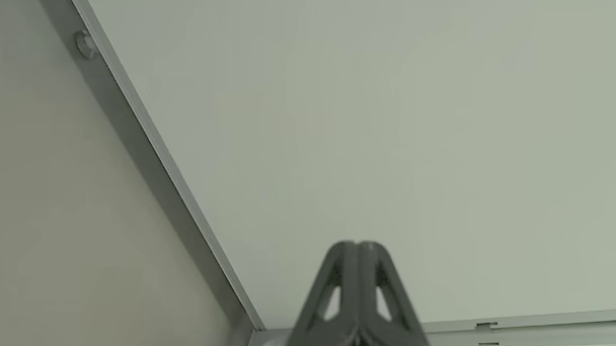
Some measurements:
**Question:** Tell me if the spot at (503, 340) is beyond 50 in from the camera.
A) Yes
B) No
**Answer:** B) No

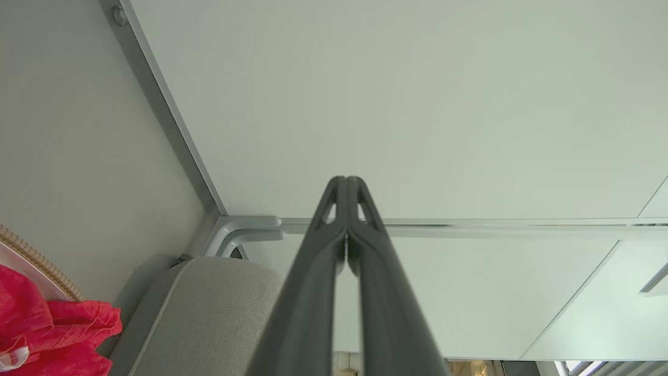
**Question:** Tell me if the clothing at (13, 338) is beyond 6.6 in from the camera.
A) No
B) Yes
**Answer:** B) Yes

